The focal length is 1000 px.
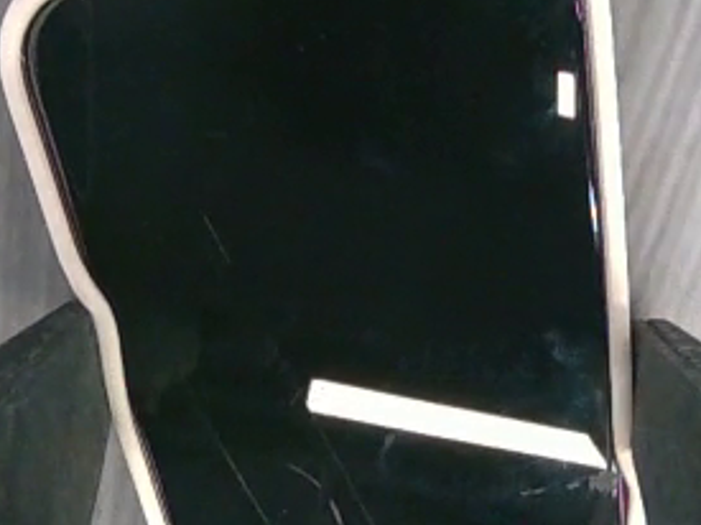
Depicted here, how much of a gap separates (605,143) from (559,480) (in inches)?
2.12

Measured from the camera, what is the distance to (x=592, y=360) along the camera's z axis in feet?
0.467

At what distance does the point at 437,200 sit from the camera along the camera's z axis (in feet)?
0.434

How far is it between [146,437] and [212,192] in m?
0.041

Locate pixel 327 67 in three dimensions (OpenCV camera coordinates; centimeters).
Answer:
(-0.3, -2.4, 12.4)

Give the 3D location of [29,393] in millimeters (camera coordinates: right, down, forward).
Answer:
(-36, 15, 113)

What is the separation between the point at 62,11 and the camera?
12.3 centimetres

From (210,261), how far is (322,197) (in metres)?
0.018

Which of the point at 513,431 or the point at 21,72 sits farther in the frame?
the point at 513,431

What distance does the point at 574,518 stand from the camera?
155mm

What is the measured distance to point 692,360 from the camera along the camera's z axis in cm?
12.0

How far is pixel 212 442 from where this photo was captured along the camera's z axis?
151 mm

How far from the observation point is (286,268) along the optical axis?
0.452 ft

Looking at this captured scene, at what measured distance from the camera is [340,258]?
0.137m

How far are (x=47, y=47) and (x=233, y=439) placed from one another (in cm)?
6.3

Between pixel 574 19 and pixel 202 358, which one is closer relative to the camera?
pixel 574 19

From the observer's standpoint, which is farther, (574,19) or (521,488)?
(521,488)

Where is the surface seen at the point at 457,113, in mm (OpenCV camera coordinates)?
(14, -19, 126)

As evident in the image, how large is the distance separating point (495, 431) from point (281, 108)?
0.058m

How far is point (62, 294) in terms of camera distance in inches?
5.99

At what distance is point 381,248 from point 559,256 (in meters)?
0.024
